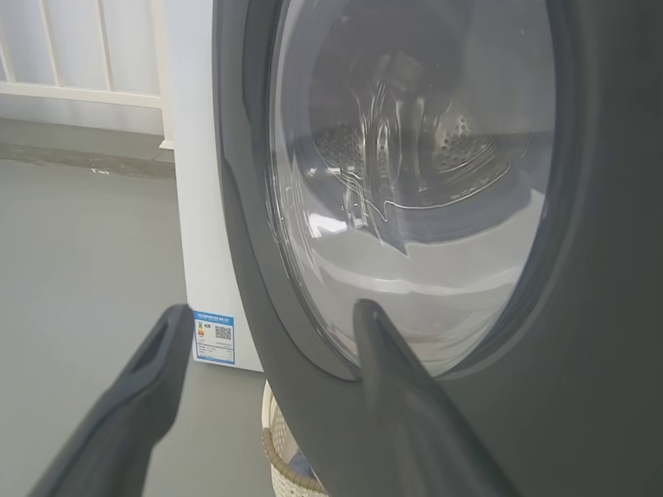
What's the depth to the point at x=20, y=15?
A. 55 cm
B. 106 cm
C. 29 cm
B. 106 cm
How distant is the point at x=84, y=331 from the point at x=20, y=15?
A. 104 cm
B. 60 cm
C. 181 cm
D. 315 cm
A. 104 cm
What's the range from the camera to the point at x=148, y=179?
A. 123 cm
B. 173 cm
A. 123 cm
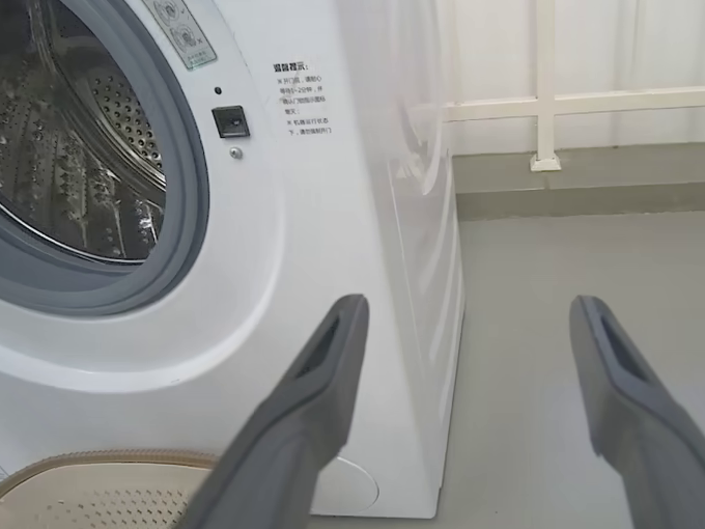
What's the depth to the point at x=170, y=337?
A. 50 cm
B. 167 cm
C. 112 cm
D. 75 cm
A. 50 cm
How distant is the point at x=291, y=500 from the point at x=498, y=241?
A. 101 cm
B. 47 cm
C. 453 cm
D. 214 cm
A. 101 cm
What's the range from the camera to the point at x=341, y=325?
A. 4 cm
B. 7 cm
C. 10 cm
C. 10 cm
